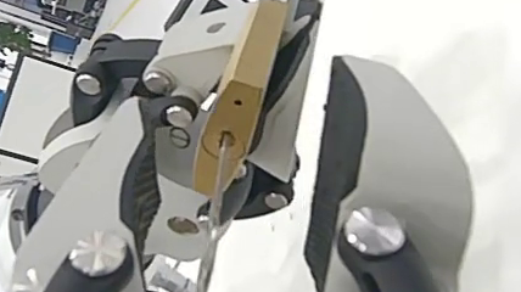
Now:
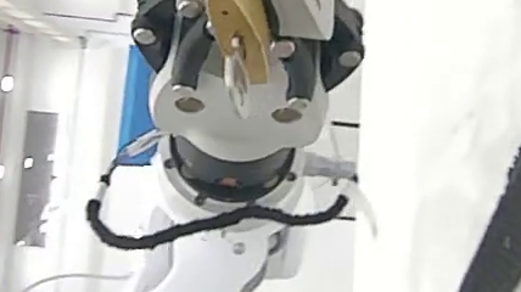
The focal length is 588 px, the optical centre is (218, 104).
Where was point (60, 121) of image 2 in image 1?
out of view
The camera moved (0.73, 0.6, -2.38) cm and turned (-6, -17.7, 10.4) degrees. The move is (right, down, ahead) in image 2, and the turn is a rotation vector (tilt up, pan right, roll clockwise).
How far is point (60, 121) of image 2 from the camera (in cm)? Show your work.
In image 1: out of view, so can't triangulate
Depth ≈ 628.0 cm
